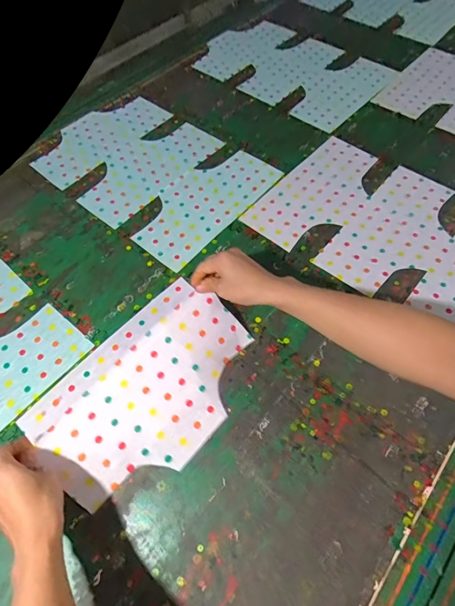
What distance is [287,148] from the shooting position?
777 millimetres

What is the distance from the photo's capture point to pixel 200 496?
1.468 feet

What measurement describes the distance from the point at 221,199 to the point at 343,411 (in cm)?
45.6

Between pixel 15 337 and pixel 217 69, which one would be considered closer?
pixel 15 337

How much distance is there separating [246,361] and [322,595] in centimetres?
29.2

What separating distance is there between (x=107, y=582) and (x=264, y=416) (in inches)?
10.58

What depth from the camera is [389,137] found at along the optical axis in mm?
752

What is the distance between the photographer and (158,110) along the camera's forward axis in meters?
0.85

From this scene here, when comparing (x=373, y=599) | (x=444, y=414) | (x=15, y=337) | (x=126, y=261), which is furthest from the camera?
(x=126, y=261)

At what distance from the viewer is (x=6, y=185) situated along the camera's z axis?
29.17 inches

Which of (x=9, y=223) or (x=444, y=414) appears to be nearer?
(x=444, y=414)

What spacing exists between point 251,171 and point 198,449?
55.4 centimetres

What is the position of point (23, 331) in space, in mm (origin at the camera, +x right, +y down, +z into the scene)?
(-333, 46, 568)

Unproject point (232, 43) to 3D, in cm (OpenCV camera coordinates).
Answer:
(1.3, -74.8, 99.8)

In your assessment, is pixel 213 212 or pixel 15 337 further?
pixel 213 212

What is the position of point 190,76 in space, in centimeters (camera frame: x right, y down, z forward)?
(-9.9, -60.0, 91.9)

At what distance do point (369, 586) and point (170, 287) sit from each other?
486mm

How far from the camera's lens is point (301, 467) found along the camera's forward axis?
463 millimetres

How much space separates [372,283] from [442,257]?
0.14m

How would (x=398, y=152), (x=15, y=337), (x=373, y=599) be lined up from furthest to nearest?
(x=398, y=152) → (x=15, y=337) → (x=373, y=599)

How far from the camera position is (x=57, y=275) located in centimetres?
62.4

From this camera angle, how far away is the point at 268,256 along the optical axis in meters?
0.63

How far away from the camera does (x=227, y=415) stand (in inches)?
19.52
